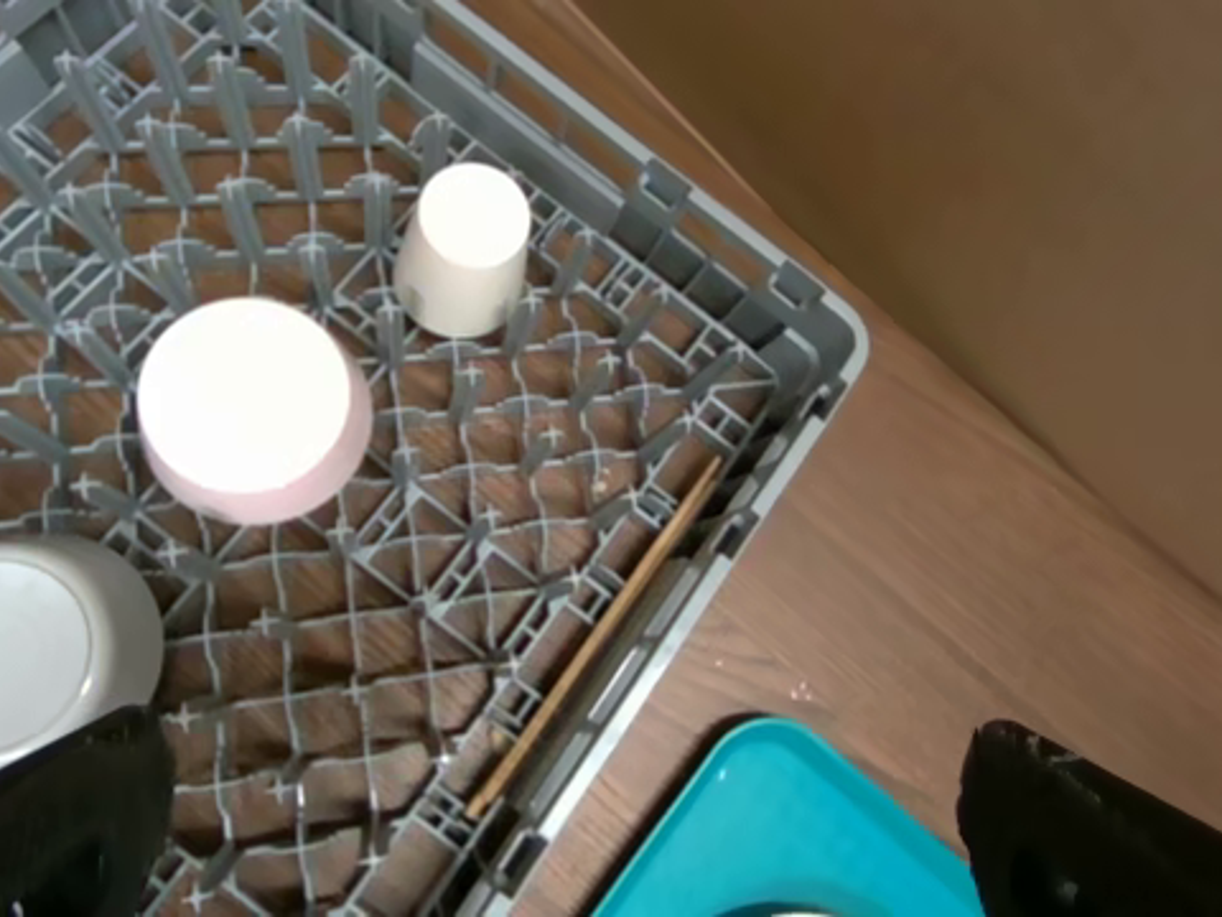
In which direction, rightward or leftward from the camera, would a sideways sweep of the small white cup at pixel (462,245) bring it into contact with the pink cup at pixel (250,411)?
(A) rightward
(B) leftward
(B)
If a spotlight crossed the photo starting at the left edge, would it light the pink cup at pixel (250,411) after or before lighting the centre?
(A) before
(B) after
(A)
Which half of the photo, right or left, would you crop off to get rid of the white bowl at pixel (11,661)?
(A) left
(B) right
(A)
